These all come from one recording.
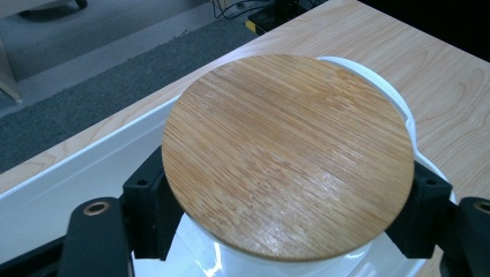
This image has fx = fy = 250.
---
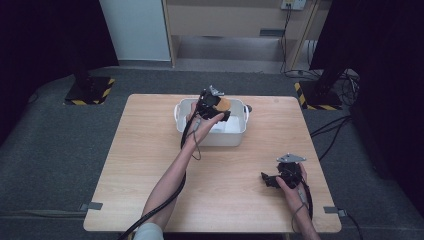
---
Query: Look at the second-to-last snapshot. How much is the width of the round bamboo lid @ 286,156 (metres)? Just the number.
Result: 0.069
